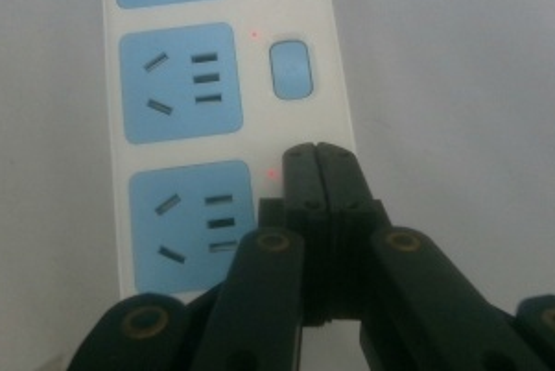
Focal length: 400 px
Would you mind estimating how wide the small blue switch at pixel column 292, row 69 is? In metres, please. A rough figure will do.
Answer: Somewhere near 0.01 metres.
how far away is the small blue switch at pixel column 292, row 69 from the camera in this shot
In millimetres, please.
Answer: 119 millimetres, roughly.
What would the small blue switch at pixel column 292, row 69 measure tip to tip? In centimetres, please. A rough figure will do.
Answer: It measures roughly 2 centimetres.
